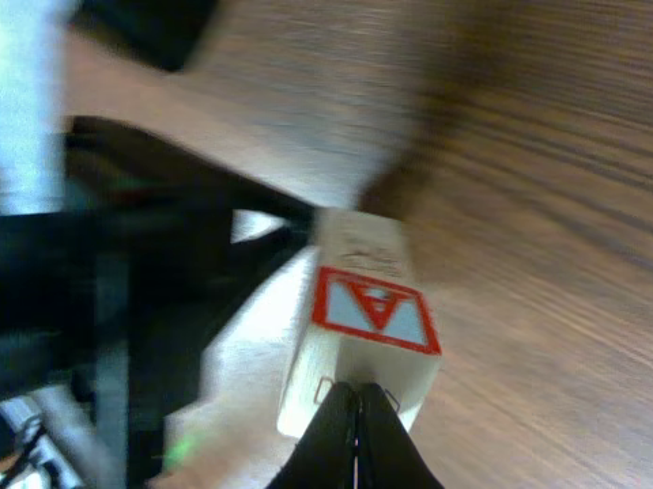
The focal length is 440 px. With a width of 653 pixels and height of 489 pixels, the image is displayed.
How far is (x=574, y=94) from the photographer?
0.425 feet

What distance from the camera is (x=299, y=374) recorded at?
98 millimetres

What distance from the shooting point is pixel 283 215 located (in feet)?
0.510

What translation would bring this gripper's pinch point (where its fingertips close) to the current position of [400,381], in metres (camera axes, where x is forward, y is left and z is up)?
(0.003, -0.011, 0.004)

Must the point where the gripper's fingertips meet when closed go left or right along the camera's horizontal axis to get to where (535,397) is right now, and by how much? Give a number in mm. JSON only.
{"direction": "right", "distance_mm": 69}

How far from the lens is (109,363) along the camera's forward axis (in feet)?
0.294

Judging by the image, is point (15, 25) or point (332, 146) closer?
point (15, 25)

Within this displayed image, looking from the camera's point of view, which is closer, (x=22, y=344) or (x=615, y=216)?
(x=22, y=344)

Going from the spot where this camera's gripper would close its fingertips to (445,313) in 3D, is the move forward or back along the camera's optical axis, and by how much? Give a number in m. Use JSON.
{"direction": "forward", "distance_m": 0.075}

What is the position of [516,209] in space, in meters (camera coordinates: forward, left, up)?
(0.146, -0.065, 0.012)

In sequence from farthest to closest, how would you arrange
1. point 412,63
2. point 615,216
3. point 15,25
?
point 412,63
point 615,216
point 15,25

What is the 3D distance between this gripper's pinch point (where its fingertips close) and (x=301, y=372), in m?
0.013

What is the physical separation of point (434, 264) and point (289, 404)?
3.50 inches

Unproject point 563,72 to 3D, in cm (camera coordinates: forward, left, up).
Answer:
(13.0, -7.3, 5.3)

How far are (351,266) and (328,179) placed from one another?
7.3cm

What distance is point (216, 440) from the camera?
28.1cm

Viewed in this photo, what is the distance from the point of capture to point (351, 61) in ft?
0.572

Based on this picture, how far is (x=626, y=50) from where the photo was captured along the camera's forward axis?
120mm

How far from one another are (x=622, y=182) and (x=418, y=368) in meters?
0.087

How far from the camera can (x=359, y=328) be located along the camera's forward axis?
100 mm

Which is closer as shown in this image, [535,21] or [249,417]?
[535,21]

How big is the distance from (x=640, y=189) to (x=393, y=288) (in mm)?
79

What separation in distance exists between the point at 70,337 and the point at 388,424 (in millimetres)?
70

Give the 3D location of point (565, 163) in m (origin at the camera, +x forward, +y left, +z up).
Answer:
(0.134, -0.076, 0.026)

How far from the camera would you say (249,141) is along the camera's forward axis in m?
0.216

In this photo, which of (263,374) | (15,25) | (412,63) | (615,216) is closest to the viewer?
(15,25)

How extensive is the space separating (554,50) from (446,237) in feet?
0.230
